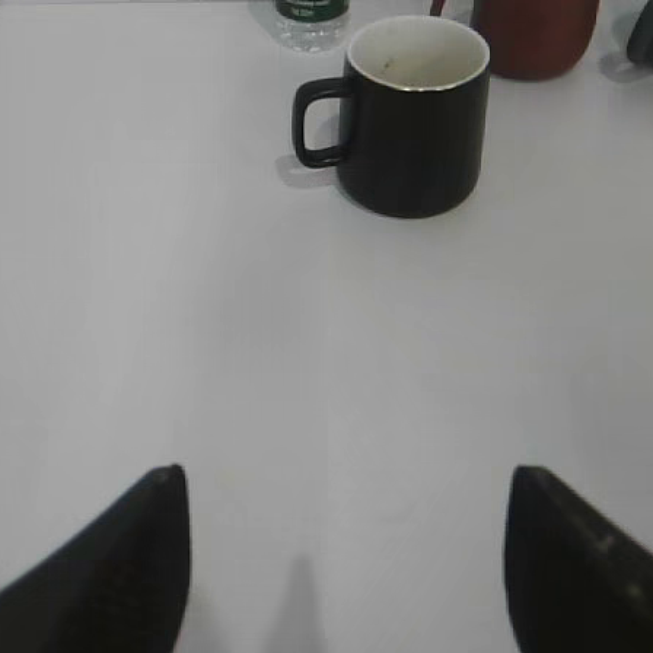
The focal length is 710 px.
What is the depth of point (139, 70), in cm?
56.1
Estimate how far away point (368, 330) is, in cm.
38.0
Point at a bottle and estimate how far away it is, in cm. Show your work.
Position in the image: (309, 25)
Endpoints: (277, 26), (346, 26)
Size in the image = 346 - 277 = 69 px
True size ≈ 5.4 cm
Distance from the camera = focal length · true size / size in the image = 710 · 5.4 / 69 = 55.6 cm
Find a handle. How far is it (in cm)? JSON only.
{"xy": [333, 88], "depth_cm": 40.2}
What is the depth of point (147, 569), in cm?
9.7
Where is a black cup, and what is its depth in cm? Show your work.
Position in the image: (410, 91)
Endpoints: (293, 105), (485, 123)
Size in the image = √((485 - 293)² + (123 - 105)²) = 193 px
True size ≈ 11.1 cm
Distance from the camera = focal length · true size / size in the image = 710 · 11.1 / 193 = 40.8 cm
